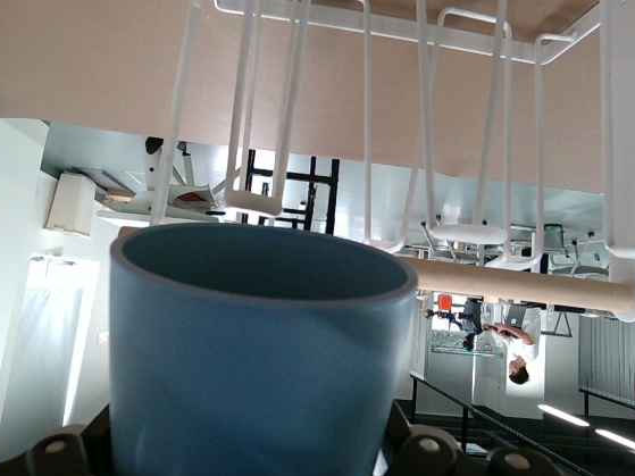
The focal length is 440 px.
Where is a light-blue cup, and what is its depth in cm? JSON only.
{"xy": [257, 337], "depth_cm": 7.7}
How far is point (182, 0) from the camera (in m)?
0.28
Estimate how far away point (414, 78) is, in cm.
34.6
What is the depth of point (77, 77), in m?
0.41
